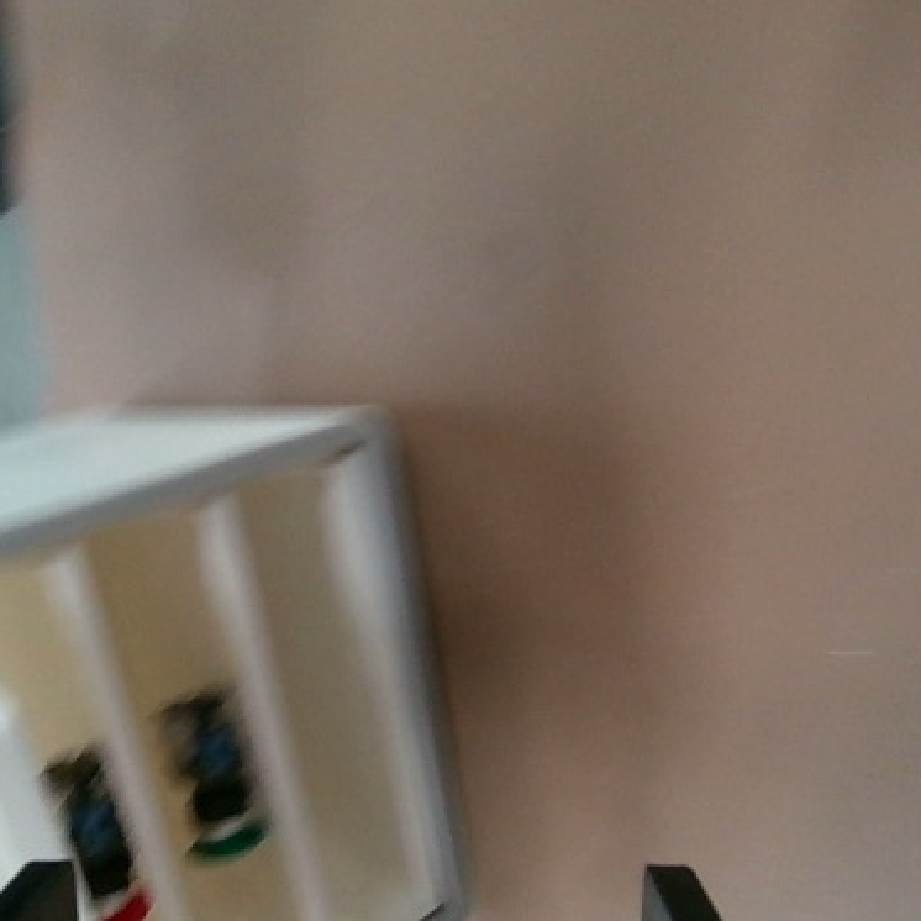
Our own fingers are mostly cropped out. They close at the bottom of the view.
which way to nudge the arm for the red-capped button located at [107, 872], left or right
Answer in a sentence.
Relative to my fingers, the red-capped button located at [107, 872] is on my left.
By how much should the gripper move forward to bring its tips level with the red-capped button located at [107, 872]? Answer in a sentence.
Looking down the gripper's axis, the fingertips are behind the red-capped button located at [107, 872] by 239 mm.
